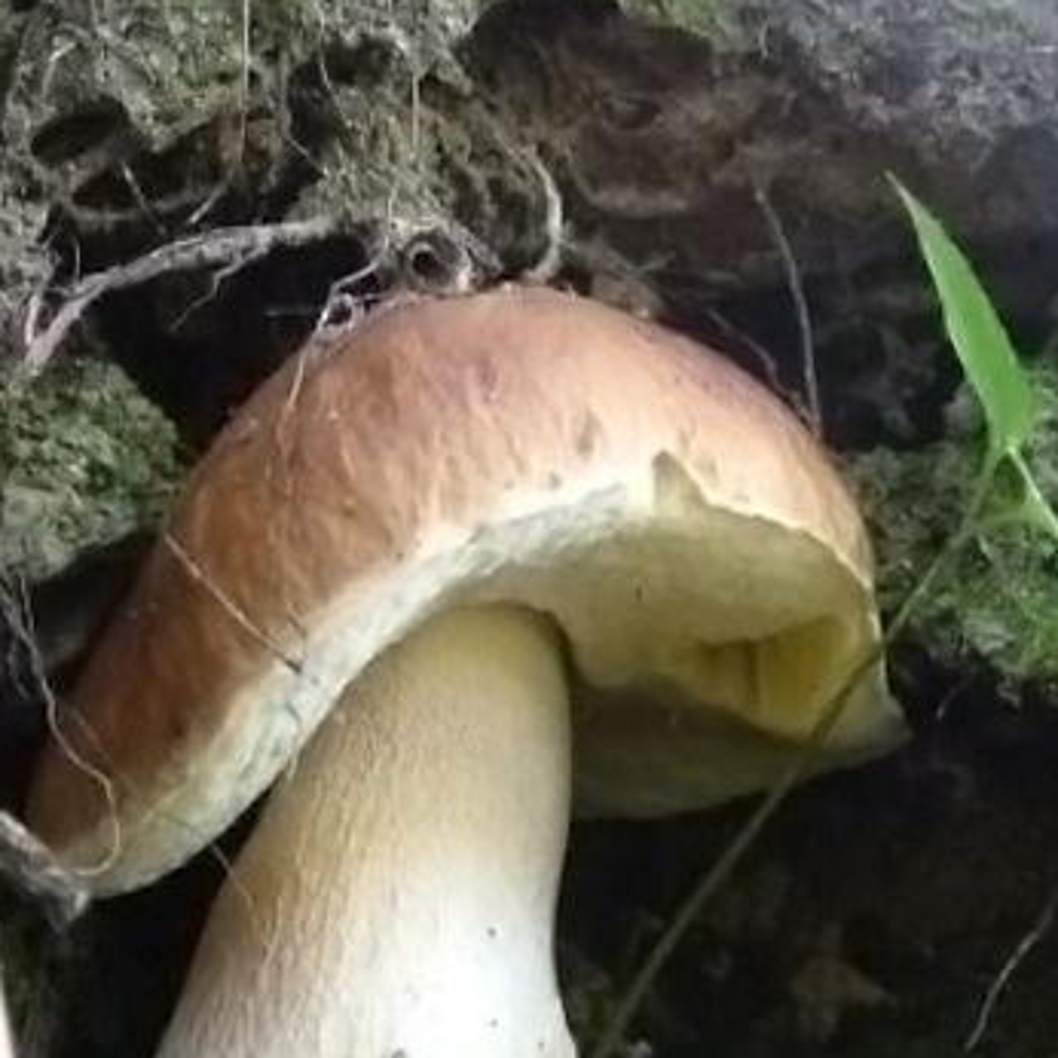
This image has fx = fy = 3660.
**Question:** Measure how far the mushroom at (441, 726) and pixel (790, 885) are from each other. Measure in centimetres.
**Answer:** 7.5cm

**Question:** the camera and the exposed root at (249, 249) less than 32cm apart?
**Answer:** No

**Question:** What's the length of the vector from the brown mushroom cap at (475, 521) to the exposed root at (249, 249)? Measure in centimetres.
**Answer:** 6.8cm

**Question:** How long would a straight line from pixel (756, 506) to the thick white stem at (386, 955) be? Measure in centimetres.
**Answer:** 8.1cm

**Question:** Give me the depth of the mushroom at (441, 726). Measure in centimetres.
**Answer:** 52.2cm

